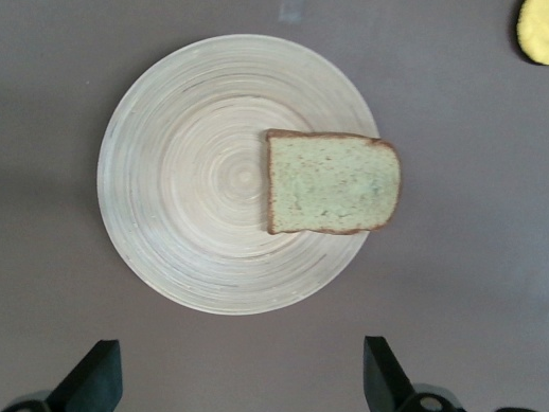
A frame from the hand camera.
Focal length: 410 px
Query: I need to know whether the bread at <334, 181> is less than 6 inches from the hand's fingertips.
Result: no
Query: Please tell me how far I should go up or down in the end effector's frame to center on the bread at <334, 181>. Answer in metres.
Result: 0.048 metres up
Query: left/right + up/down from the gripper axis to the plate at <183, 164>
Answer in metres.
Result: 0.083 metres to the left / 0.066 metres up
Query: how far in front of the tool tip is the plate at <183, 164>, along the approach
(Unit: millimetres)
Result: roughly 281 millimetres
